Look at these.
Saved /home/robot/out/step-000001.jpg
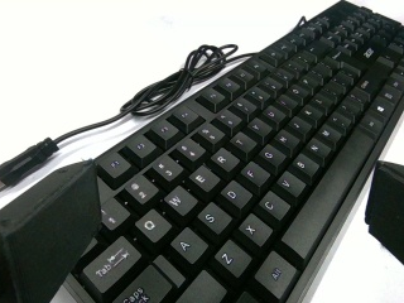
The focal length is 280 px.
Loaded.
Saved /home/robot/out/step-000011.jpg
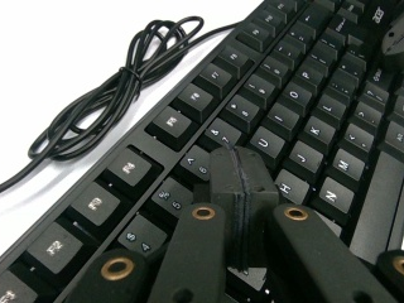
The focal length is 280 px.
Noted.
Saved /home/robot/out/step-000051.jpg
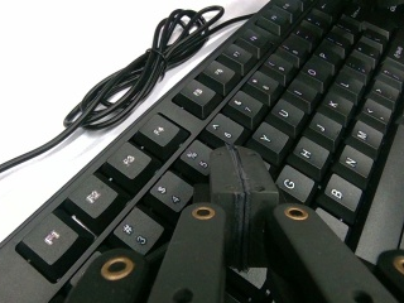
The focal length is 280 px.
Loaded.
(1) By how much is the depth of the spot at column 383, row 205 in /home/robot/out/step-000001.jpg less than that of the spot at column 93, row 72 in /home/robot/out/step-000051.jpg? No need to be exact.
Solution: 9 cm
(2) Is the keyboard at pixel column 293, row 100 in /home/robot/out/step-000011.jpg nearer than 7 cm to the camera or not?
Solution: No
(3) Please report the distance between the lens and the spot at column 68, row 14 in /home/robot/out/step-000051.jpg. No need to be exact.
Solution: Approx. 20 cm
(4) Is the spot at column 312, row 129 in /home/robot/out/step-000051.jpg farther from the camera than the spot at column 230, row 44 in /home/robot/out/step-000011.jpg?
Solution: No
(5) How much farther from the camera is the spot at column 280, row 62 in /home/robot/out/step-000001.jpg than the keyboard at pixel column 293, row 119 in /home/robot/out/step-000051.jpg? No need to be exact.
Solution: 11 cm
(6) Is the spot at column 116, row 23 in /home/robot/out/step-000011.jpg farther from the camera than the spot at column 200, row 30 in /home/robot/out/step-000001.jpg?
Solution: No
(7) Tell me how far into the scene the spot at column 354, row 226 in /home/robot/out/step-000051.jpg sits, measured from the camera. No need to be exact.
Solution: Approx. 11 cm
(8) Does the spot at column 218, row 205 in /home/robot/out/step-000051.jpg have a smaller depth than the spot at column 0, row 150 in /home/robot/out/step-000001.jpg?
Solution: Yes
